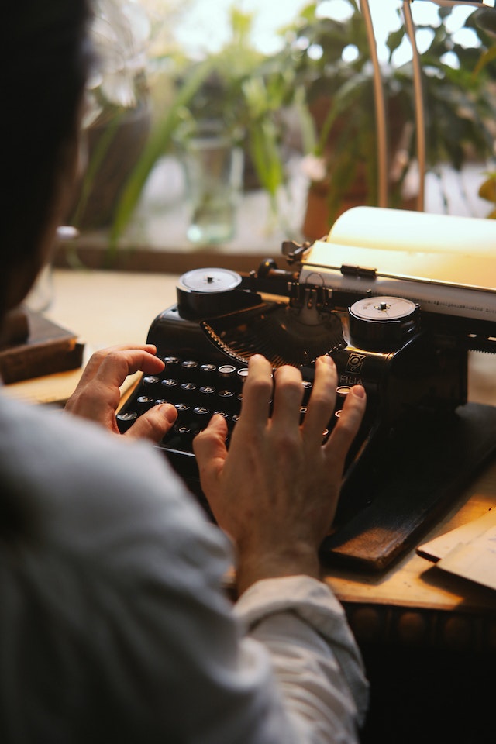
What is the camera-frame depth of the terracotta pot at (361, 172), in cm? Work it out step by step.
Opposite edges: (321, 93), (321, 237)
True size parallel to the image plane ≈ 18.0 cm
Apparent size = 237 − 93 = 144 px
Focal length ≈ 1720 px
Distance = focal length × true size ÷ apparent size = 1720 × 18.0 ÷ 144 = 215.0 cm
